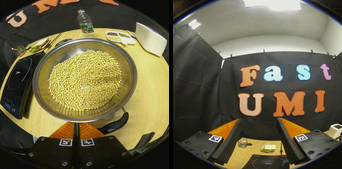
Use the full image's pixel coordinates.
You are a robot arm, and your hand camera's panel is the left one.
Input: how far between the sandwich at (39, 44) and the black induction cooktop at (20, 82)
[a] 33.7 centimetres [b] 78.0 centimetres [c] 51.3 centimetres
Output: [a] 33.7 centimetres
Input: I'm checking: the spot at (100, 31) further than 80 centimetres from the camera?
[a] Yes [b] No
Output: [b] No
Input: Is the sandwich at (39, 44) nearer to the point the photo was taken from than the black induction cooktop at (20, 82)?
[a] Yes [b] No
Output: [b] No
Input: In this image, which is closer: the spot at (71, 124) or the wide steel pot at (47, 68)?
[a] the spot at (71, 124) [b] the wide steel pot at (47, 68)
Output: [a] the spot at (71, 124)
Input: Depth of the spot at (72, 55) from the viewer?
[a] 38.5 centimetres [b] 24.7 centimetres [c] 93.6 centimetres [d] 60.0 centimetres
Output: [b] 24.7 centimetres
